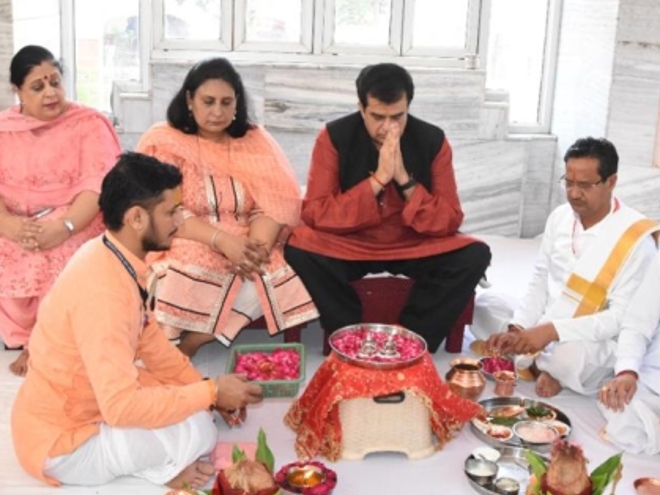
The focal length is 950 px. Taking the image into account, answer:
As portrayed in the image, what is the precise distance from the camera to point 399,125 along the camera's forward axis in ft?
13.6

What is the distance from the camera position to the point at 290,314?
417cm

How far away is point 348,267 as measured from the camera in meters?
4.30

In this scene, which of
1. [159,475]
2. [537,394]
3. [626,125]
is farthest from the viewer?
[626,125]

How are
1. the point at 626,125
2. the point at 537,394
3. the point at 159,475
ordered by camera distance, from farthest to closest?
the point at 626,125, the point at 537,394, the point at 159,475

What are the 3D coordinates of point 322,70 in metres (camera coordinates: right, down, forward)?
(-0.05, -1.13, 6.09)

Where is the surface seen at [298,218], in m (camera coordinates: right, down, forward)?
(-0.15, -0.14, 4.42)

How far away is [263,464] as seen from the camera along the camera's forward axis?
2.08 metres

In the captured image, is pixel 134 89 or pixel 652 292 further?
pixel 134 89

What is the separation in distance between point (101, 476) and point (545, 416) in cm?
162

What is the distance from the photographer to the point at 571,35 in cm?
650

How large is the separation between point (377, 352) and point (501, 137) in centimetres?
348

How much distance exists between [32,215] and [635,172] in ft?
12.0

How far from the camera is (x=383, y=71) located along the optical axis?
4.15 metres

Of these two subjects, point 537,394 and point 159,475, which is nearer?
point 159,475

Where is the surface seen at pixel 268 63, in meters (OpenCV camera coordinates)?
(-0.39, -1.18, 6.12)

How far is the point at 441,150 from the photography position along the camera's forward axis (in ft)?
14.4

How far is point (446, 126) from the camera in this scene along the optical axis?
250 inches

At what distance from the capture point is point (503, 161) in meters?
6.49

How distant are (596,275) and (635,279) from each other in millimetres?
150

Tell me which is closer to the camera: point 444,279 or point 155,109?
point 444,279

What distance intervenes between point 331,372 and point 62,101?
1966 millimetres

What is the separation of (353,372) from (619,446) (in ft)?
3.40
